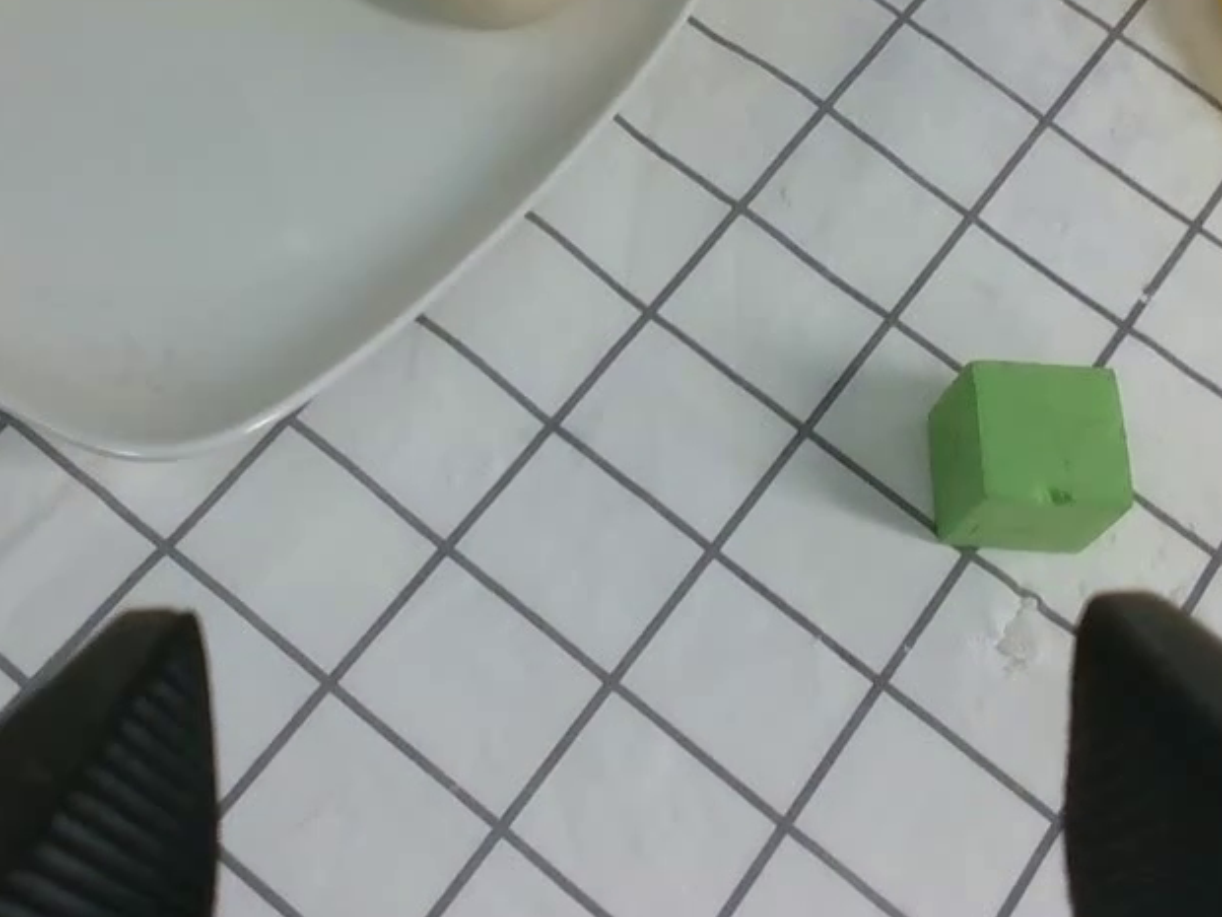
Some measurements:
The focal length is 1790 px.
the green cube est. width: 0.043 m.
the green cube camera range: 0.393 m.
